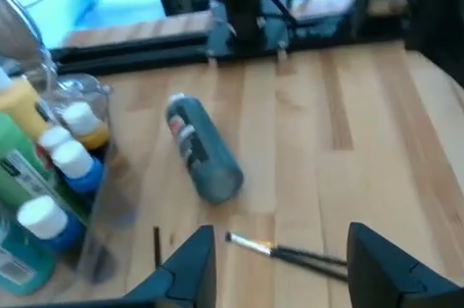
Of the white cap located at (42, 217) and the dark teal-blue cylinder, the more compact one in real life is the white cap.
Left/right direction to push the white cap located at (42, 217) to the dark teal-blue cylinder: right.
